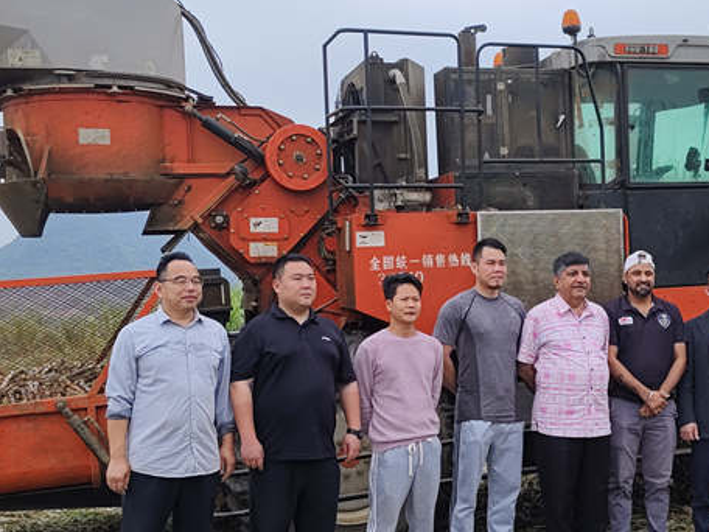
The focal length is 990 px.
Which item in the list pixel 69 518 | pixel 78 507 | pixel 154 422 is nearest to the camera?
pixel 154 422

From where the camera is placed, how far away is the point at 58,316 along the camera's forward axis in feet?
19.6

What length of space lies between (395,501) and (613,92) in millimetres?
3237

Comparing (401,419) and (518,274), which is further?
(518,274)

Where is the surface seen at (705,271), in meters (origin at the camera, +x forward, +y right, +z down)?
(6.59, 2.43, 0.04)

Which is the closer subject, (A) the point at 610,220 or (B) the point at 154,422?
(B) the point at 154,422

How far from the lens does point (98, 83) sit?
6007mm

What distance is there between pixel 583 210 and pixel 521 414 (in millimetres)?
1378

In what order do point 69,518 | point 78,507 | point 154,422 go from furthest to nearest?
1. point 69,518
2. point 78,507
3. point 154,422

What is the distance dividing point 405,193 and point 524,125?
2.94 feet

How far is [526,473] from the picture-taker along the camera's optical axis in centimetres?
643

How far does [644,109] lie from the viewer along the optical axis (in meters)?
6.44

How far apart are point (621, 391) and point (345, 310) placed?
6.13ft

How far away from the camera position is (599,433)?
4.81 metres

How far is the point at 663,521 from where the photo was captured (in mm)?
5033

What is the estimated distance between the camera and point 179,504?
14.6ft

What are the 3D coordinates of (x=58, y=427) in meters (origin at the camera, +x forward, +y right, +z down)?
(5.45, -1.54, 0.85)

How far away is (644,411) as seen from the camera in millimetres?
4931

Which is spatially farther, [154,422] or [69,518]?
[69,518]

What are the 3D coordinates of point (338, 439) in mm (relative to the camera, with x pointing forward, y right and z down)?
(5487, -79, 957)

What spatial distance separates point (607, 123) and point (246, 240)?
8.10 ft

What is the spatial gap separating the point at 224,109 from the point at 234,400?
2.63 metres

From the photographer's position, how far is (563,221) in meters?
5.88
